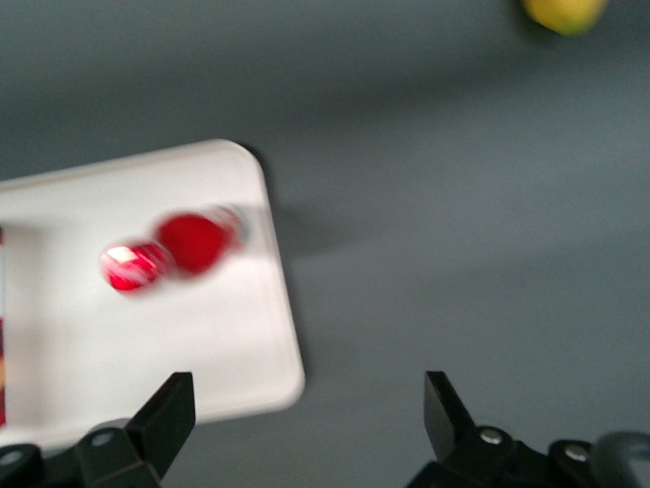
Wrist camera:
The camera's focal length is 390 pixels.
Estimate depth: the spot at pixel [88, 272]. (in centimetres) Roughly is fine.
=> It's roughly 39 cm from the lens.
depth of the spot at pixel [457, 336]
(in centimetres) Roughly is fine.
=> Maybe 40 cm.
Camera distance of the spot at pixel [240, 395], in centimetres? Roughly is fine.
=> I'd estimate 40 cm.
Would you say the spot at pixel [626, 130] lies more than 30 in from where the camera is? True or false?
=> false
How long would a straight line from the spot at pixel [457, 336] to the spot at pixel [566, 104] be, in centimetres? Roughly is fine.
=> Roughly 25 cm in a straight line.
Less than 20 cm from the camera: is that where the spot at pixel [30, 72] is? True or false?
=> false
